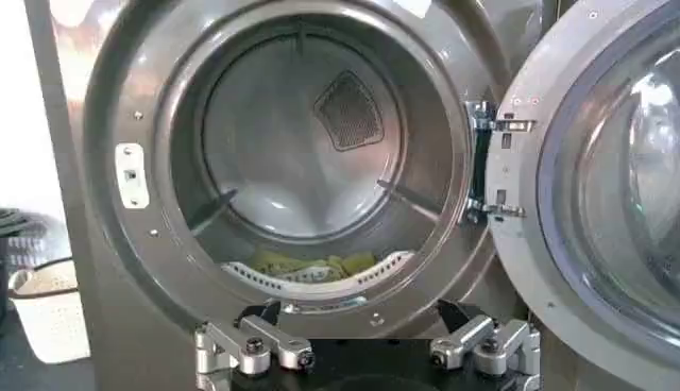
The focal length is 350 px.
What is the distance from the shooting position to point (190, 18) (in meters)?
0.22

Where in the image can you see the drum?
(296,128)

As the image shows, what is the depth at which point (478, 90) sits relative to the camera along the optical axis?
0.24 m

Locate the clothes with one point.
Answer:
(309,264)
